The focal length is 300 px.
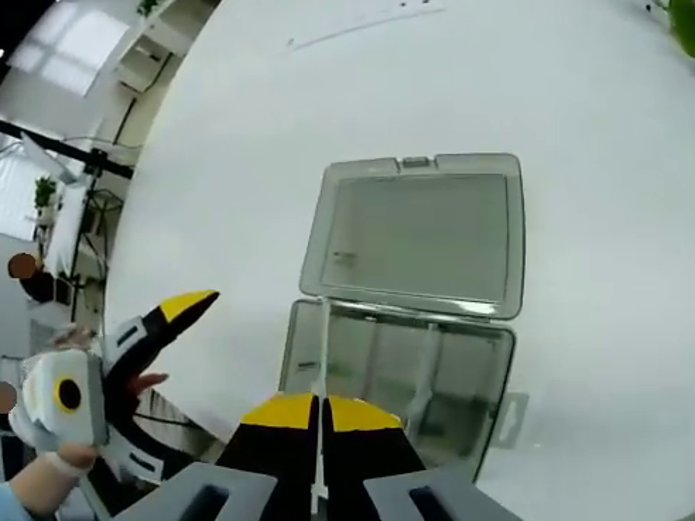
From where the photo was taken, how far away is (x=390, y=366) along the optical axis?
0.223m

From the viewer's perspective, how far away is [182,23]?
86.16 inches

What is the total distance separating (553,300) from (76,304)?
4.250 m

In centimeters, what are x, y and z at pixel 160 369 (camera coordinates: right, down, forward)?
(-28.3, 16.8, 37.0)

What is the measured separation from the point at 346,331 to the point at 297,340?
0.045 meters

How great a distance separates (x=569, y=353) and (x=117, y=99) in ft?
16.832

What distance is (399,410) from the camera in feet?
0.693

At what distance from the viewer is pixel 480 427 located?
0.589 feet

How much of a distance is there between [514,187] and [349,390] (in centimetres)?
20.2

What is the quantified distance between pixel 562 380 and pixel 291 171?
32.3 cm

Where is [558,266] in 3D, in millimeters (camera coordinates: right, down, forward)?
(155, 4, 179)

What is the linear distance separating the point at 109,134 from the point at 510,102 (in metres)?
4.869

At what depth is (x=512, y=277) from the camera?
0.552 feet

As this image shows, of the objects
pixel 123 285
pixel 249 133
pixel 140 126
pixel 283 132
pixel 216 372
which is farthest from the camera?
pixel 140 126

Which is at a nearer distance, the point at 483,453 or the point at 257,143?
the point at 483,453

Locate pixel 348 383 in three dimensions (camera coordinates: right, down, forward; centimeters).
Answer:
(0.2, 10.3, 23.5)

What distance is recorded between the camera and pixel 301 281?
0.231 metres

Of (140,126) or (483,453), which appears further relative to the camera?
(140,126)

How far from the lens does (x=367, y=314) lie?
23.6 cm

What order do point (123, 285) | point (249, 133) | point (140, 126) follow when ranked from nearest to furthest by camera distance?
point (249, 133)
point (123, 285)
point (140, 126)

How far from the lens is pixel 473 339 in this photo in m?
0.198

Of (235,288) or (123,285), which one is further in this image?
(123,285)

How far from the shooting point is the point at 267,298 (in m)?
0.294
